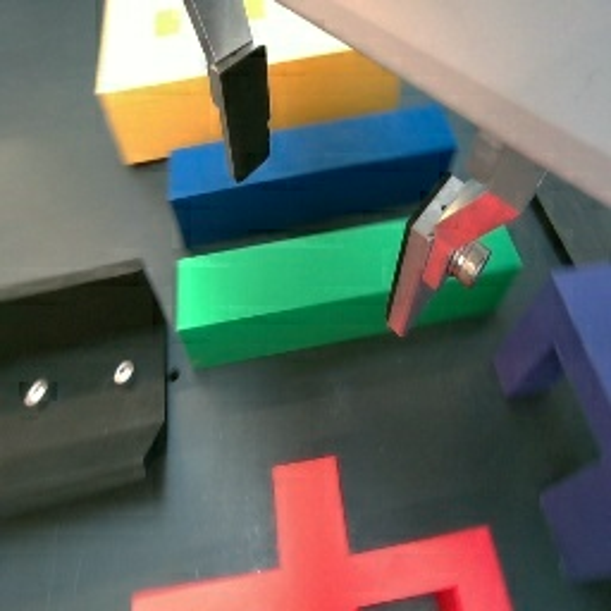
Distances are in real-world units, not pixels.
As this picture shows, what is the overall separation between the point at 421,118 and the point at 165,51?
0.195m

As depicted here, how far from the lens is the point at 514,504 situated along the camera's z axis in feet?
0.643

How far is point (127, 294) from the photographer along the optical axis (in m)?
0.213

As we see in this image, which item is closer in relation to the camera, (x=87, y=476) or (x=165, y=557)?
(x=87, y=476)

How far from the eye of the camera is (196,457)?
0.209m

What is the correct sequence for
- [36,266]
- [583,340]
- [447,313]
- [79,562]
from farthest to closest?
[36,266], [447,313], [79,562], [583,340]

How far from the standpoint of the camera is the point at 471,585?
15.5 centimetres

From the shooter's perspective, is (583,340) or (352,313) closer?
(583,340)

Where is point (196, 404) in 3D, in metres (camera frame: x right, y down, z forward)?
(-0.061, 0.044, 0.221)

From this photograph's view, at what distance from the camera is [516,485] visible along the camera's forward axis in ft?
0.655

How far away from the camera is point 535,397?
0.220 metres

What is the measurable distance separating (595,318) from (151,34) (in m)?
0.324

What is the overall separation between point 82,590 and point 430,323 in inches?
8.81

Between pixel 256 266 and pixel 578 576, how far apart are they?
7.80 inches

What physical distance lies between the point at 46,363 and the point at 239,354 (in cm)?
11.9

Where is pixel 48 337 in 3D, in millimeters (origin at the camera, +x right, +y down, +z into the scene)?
(-149, 15, 221)

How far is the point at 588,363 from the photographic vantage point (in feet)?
0.521

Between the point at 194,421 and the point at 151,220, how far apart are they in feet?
0.422

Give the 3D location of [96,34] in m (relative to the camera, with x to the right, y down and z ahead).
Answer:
(-0.215, -0.216, 0.392)

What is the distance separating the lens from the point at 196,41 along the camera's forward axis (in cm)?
28.6

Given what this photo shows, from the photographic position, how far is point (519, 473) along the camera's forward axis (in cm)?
20.2

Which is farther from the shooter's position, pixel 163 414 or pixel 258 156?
pixel 163 414

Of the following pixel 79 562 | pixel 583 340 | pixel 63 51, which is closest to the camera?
pixel 583 340
